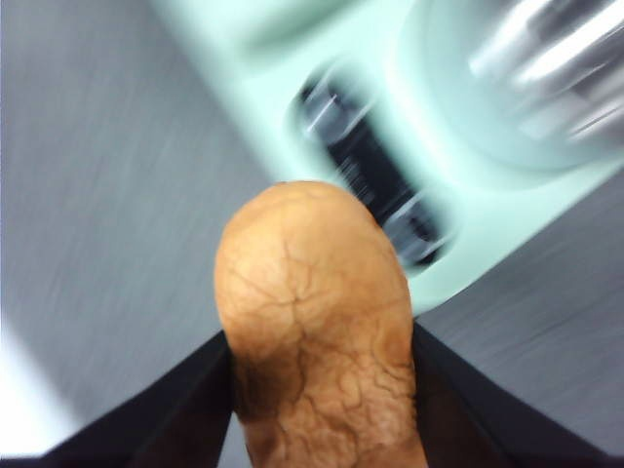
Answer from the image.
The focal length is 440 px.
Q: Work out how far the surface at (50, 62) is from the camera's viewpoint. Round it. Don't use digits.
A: thirty centimetres
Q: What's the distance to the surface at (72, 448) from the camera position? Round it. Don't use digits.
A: seven centimetres
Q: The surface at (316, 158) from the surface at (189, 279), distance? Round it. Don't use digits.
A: thirteen centimetres
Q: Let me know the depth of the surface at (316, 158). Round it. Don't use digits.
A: twenty-six centimetres
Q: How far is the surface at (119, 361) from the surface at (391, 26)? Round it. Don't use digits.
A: twenty-eight centimetres
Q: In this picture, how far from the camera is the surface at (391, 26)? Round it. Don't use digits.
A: twenty-seven centimetres
